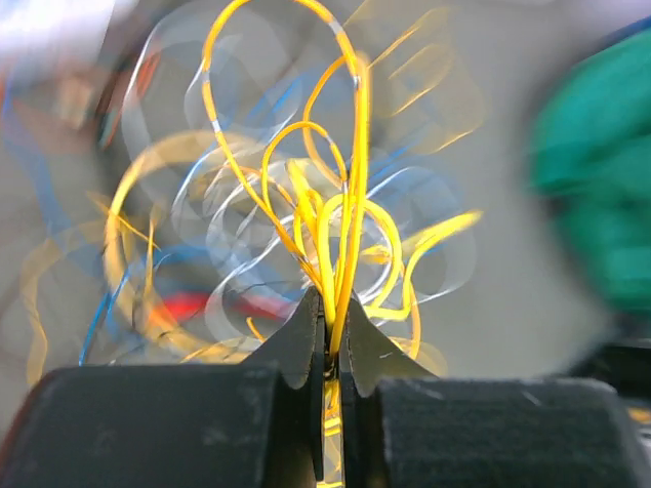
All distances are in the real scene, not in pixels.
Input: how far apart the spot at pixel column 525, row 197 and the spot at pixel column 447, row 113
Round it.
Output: 0.13 meters
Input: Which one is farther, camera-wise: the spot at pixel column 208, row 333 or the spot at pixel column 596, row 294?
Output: the spot at pixel column 596, row 294
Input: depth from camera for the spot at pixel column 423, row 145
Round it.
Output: 0.41 meters
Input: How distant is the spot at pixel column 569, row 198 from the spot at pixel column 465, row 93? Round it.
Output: 0.16 meters
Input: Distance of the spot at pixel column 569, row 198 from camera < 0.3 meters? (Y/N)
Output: N
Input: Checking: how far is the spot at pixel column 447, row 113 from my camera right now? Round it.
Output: 0.43 meters
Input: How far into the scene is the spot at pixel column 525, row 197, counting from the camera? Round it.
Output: 0.45 meters
